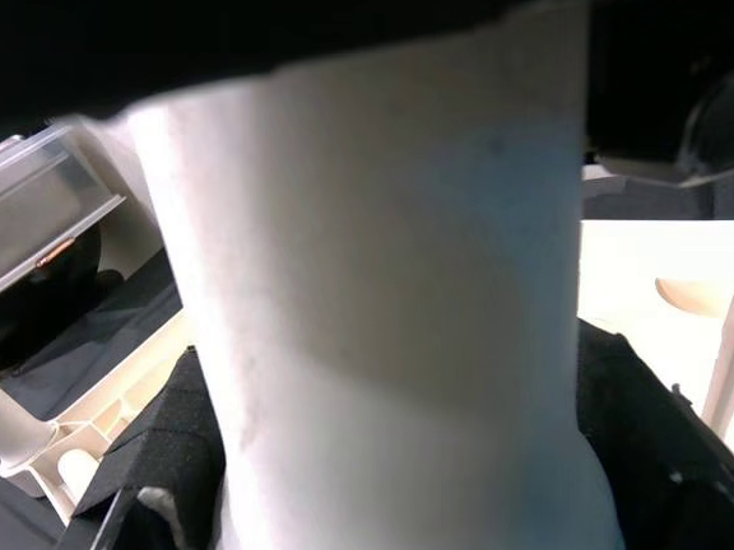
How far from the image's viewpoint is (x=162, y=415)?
68 millimetres

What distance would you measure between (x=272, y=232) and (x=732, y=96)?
4.8 cm

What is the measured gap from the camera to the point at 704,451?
61 millimetres

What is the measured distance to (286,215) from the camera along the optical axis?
48 millimetres

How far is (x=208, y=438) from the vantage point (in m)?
0.066

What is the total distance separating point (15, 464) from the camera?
404 mm

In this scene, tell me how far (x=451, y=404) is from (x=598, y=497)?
23mm

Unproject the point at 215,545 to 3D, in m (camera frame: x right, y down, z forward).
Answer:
(-0.018, 0.033, 0.062)

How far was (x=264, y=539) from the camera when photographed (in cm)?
5.8

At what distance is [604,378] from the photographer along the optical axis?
7.2 cm

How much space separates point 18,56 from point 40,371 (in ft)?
2.258

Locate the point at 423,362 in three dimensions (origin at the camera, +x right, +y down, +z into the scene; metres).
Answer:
(0.006, 0.009, 0.054)

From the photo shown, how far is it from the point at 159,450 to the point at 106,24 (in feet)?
0.157

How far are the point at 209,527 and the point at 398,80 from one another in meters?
0.056

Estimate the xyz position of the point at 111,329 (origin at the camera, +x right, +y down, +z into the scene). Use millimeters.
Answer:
(-309, 66, 620)

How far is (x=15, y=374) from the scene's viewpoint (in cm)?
64.4

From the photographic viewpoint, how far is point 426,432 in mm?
56

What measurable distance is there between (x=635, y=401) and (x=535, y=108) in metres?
0.041
